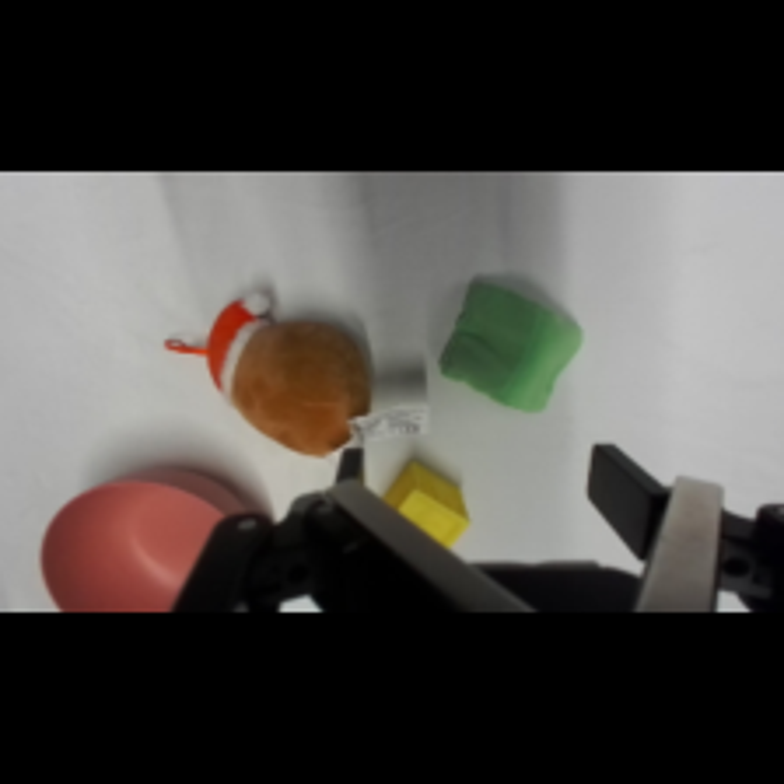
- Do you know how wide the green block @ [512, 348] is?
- My estimate is 7.9 cm.
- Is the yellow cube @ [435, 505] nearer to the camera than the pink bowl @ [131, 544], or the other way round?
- The yellow cube, by the look of it.
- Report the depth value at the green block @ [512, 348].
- Depth: 30.1 cm.
